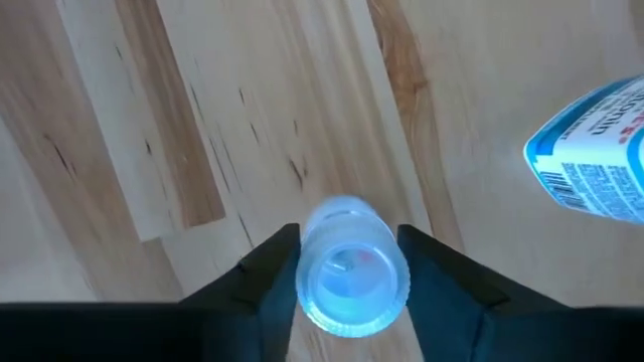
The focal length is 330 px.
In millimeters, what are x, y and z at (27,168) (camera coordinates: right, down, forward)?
(-142, -7, 155)

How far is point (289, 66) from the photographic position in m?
0.148

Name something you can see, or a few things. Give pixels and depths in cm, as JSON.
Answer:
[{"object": "pale round cap", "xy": [352, 277], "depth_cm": 9.1}]

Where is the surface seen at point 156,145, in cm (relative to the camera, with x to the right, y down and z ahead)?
(-7.9, -1.8, 15.3)

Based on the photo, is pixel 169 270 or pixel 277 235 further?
pixel 169 270

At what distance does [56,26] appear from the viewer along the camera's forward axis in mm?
147

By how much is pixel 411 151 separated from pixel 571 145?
60 mm

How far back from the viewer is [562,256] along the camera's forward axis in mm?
156

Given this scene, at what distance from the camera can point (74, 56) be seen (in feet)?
0.486

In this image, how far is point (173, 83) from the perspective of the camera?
149mm

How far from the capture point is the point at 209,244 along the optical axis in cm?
15.8

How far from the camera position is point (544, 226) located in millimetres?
154

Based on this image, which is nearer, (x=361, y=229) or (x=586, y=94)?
(x=361, y=229)

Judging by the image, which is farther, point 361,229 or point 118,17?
point 118,17

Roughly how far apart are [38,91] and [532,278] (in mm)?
251

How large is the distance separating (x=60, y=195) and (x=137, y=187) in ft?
0.125

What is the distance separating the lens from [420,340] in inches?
3.42

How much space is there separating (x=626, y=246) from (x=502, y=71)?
103 mm
